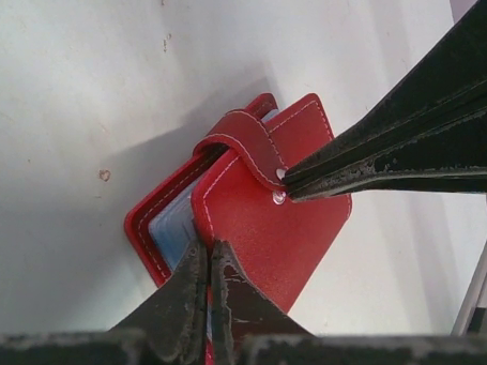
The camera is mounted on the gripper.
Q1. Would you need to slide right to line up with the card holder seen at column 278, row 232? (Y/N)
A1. Y

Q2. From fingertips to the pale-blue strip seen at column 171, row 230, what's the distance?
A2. 15 millimetres

